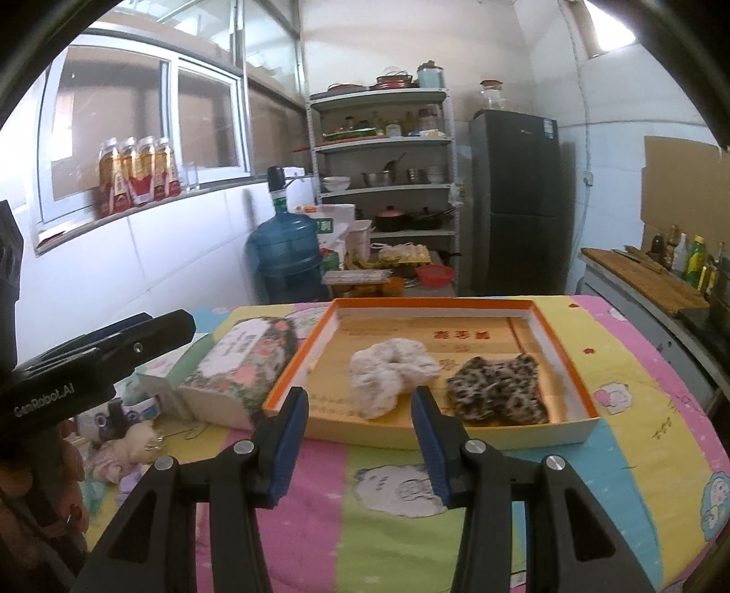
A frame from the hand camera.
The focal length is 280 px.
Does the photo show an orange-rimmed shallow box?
yes
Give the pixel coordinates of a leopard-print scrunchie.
(497, 392)
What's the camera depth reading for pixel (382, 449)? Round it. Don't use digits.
twenty-two centimetres
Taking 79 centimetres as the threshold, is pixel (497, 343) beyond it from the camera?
no
